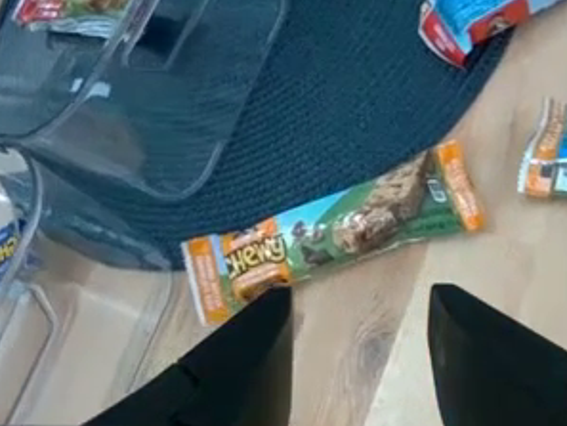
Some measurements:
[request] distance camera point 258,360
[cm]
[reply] Point 258,360 sits 7.5 centimeters from the camera.
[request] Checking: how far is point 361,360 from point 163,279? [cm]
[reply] The real-world distance between point 361,360 and point 163,279 is approximately 11.5 centimeters.
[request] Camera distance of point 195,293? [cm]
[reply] The depth of point 195,293 is 29.4 centimeters.
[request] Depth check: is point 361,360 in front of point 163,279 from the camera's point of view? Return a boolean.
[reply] true
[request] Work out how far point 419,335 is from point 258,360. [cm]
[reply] Measured point to point, point 419,335 and point 258,360 are 19.5 centimeters apart.
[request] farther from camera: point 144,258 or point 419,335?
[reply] Of point 144,258 and point 419,335, the one farther from the camera is point 144,258.
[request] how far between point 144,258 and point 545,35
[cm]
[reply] The direct distance between point 144,258 and point 545,35 works out to 22.6 centimeters.
